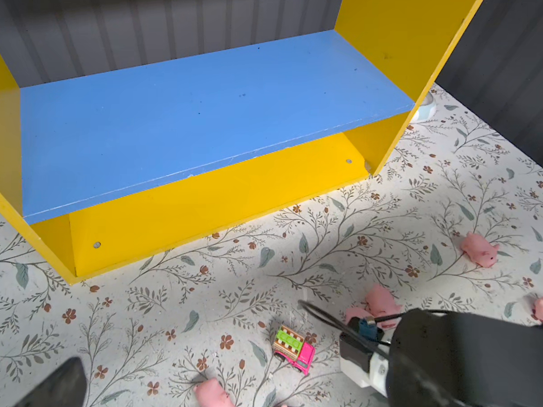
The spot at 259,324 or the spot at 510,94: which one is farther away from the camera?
The spot at 510,94.
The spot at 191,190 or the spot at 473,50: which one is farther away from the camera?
The spot at 473,50.
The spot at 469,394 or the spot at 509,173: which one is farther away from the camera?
The spot at 509,173.
